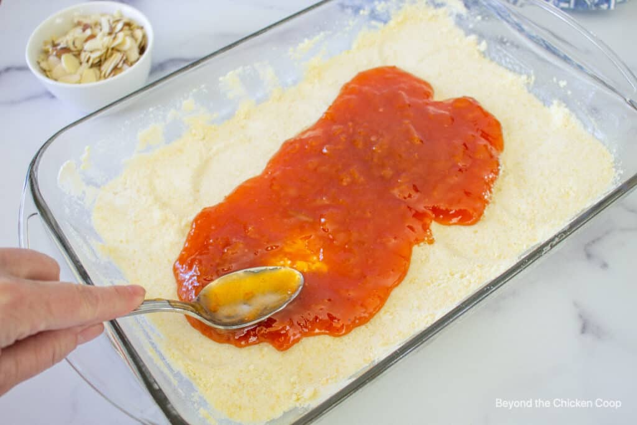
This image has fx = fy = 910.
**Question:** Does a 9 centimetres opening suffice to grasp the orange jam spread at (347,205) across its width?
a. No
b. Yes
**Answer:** a

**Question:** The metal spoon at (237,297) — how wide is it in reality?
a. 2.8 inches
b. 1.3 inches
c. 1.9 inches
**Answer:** b

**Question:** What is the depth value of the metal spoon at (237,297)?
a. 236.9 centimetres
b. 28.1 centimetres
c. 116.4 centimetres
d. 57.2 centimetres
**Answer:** d

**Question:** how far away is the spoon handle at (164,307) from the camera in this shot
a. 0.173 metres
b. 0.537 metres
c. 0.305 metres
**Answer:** b

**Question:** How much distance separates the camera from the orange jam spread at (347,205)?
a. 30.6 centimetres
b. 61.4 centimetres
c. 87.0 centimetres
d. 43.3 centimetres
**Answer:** b

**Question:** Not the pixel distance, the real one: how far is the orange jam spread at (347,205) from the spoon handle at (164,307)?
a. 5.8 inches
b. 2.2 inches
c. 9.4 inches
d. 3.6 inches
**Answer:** a

